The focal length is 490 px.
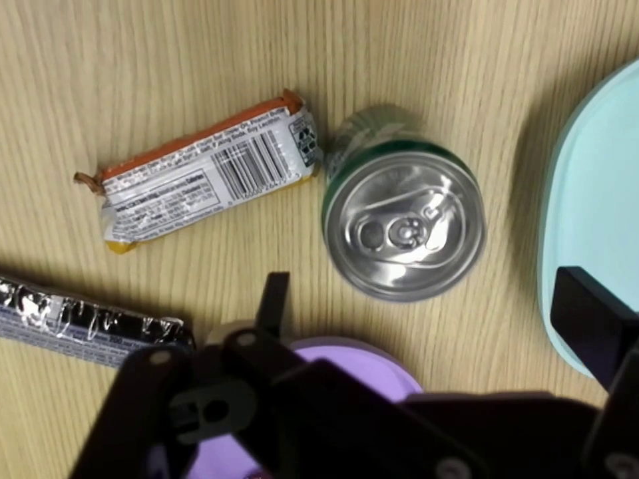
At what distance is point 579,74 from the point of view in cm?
23.9

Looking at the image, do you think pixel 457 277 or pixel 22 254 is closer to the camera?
pixel 457 277

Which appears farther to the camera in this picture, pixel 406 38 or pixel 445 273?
pixel 406 38

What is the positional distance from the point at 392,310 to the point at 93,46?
8.32 inches

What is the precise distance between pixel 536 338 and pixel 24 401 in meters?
0.325

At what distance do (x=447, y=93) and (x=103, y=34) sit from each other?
171 mm

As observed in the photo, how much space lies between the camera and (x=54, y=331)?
0.893 ft

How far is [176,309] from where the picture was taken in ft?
0.954

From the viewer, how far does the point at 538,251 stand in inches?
9.77

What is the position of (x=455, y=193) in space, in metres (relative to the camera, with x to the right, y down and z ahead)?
(0.044, -0.015, 0.155)

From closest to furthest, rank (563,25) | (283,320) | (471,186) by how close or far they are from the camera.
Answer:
(283,320), (471,186), (563,25)

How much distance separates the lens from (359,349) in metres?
0.264

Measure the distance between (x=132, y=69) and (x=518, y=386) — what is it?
0.291 meters

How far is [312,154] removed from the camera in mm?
236

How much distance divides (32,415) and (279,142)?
0.249 meters

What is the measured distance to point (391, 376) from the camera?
0.302 meters

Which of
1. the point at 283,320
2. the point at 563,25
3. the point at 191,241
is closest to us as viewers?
the point at 283,320

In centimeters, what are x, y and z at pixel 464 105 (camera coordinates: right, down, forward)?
(7.4, -6.9, 24.6)

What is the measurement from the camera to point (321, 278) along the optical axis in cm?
28.2

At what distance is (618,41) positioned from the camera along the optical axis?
233 millimetres

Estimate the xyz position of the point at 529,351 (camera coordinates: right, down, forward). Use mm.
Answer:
(130, 70, 299)

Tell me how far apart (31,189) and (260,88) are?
136 mm

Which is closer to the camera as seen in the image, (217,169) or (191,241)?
(217,169)
